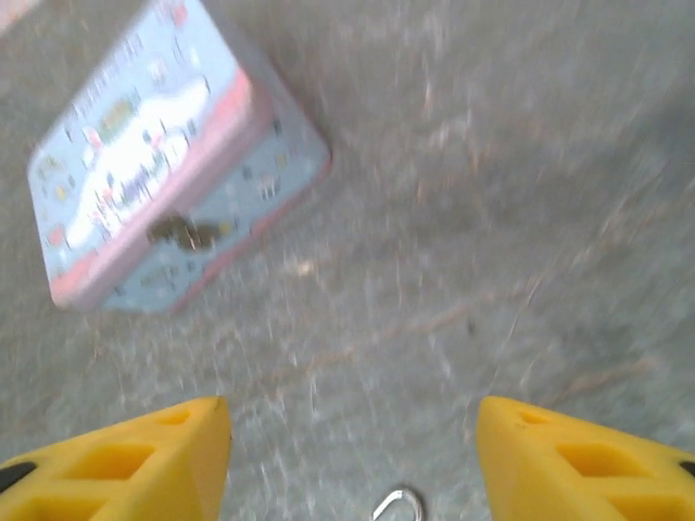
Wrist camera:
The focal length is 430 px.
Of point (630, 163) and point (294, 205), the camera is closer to point (630, 163).
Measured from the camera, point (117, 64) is 0.259 metres away.
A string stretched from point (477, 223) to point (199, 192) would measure 0.142 metres.
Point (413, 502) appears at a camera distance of 0.198 metres.
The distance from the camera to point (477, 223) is 0.209 metres.
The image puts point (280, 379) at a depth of 0.248 metres.
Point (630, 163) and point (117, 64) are 0.286 metres apart.
